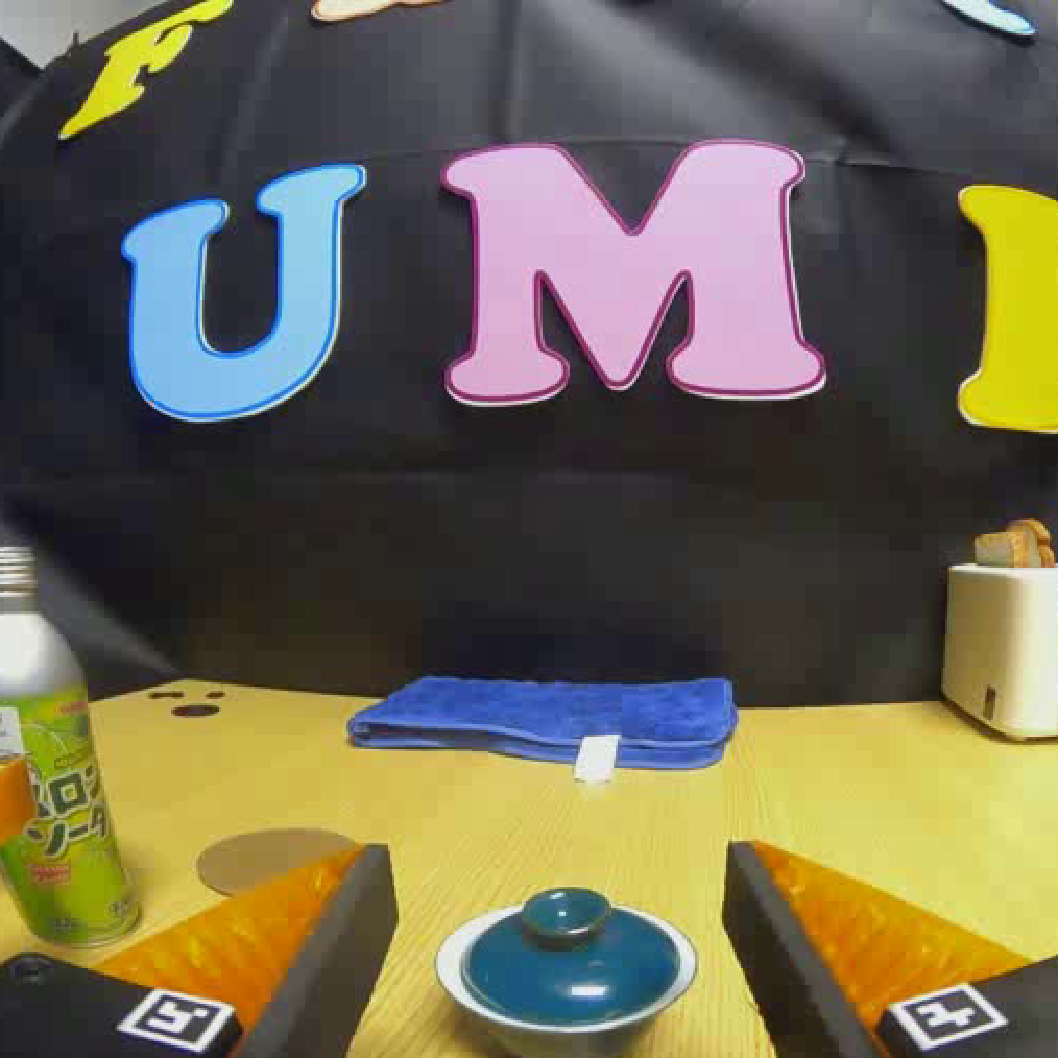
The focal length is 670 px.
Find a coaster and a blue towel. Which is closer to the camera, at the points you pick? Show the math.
Coaster: at (245, 860), depth ≈ 31.0 cm
Blue towel: at (522, 720), depth ≈ 61.3 cm
Comparison: 31.0 < 61.3
Closer: coaster
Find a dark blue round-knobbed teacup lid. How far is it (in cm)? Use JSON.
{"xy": [568, 965], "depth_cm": 15.4}
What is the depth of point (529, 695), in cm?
69.2
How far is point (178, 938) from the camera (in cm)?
8.9
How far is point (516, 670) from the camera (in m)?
0.731
